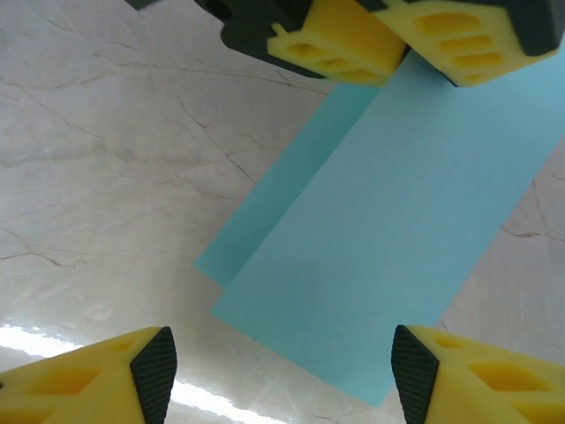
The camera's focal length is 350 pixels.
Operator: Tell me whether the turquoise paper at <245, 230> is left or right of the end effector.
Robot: Left, as far as I can tell.
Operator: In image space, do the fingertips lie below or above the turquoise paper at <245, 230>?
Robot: In the shot, the fingertips are below the turquoise paper at <245, 230>.
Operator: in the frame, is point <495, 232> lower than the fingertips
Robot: No.
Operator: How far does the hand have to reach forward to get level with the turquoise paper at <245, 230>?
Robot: 2 in forward.
